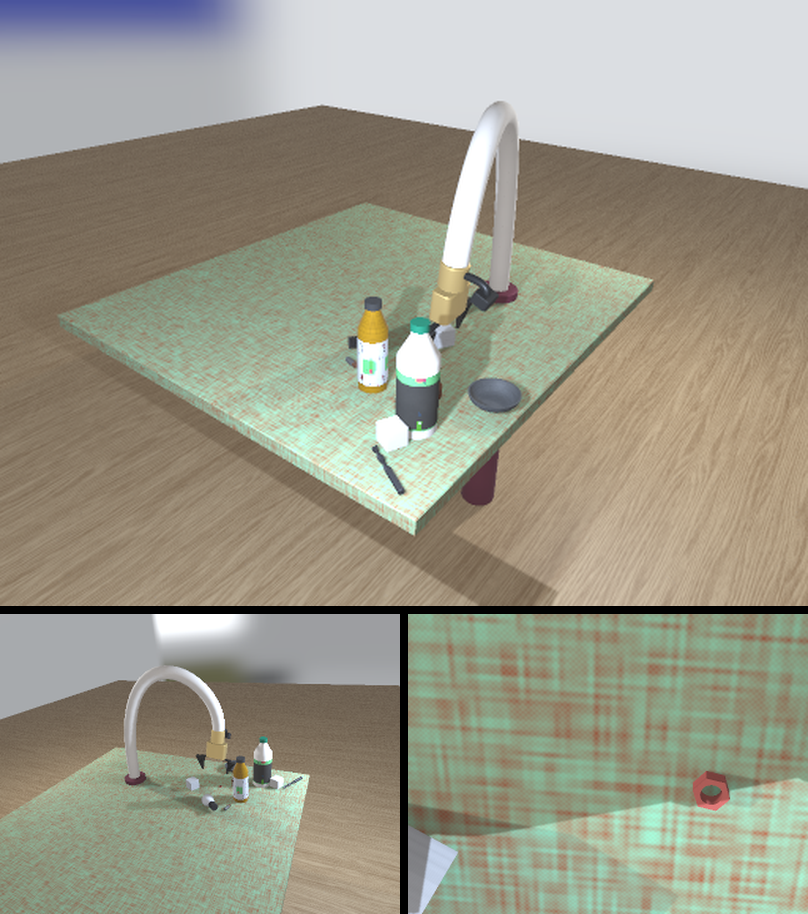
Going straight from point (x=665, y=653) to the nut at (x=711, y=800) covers 4.6 centimetres.
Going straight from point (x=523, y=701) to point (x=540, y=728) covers 0.9 centimetres.
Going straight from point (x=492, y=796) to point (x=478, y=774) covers 0.8 centimetres.
